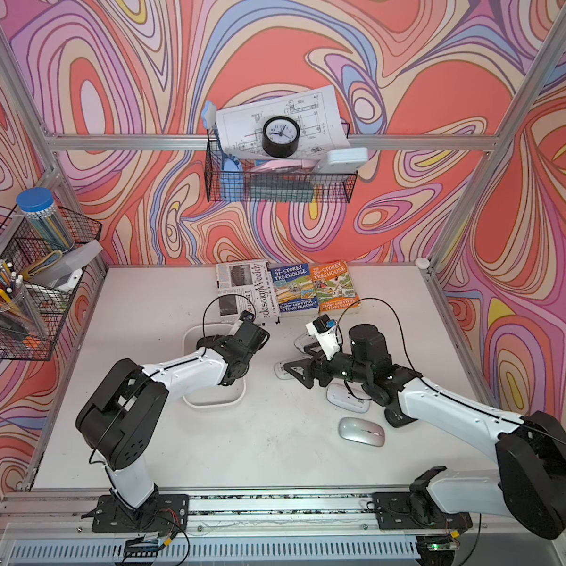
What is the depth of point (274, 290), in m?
1.104
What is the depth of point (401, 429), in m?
0.866
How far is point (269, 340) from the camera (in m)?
0.773
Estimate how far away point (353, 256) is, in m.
1.258
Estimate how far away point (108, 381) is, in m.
0.498
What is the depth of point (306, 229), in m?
1.160
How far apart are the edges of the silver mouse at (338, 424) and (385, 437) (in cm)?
11.4
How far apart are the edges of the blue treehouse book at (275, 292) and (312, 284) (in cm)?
12.6
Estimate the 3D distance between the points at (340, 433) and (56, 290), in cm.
73.1
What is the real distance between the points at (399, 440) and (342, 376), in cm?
28.3
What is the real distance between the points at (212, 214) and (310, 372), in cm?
62.2
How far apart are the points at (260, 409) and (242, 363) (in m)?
0.267
